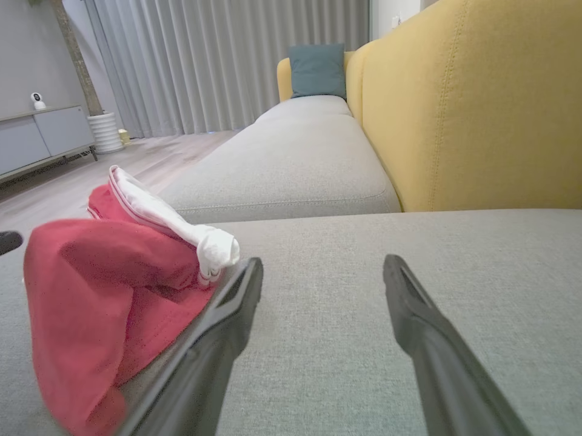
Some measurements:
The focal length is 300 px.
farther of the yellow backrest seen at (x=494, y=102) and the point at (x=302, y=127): The point at (x=302, y=127).
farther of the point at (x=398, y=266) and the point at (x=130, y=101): The point at (x=130, y=101).
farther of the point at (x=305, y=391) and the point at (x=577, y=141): The point at (x=577, y=141).
